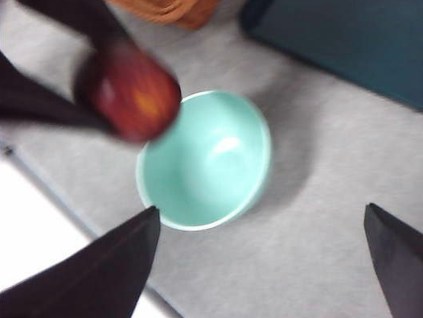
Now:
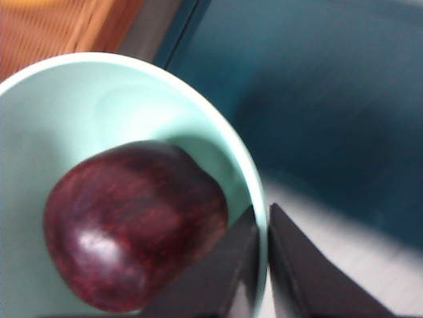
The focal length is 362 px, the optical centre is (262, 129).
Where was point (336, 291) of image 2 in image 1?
on the gripper
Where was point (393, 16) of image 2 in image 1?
out of view
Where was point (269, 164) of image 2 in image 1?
[325, 57]
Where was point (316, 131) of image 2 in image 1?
[362, 36]
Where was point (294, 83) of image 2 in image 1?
[351, 6]
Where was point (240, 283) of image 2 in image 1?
on the gripper
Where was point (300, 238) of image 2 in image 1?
on the gripper
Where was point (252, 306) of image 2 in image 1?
on the gripper
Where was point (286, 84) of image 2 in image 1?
[345, 7]
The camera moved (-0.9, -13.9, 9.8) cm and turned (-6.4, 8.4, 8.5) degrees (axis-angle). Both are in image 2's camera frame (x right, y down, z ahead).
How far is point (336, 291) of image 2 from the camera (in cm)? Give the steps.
Same point in image 1: it moves with the camera, so can't triangulate
Depth by eye ≈ 7.3 cm
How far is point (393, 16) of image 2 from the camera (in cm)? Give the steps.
Same point in image 1: out of view, so can't triangulate
Depth by eye ≈ 25.3 cm
